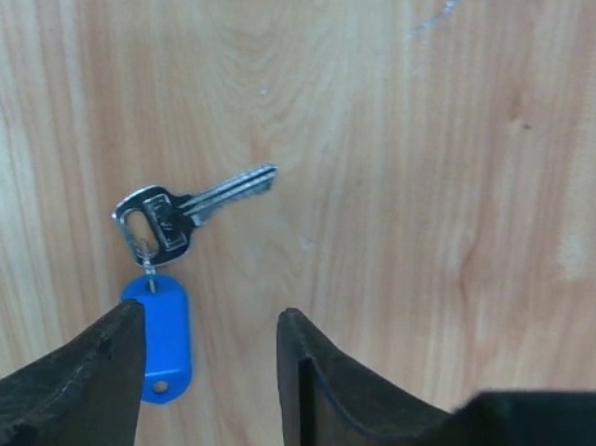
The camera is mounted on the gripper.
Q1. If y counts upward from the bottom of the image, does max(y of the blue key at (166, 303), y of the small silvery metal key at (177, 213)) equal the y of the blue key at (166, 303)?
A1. No.

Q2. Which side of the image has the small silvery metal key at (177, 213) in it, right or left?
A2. Left.

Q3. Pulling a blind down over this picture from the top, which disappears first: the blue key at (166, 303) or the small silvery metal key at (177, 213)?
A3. The small silvery metal key.

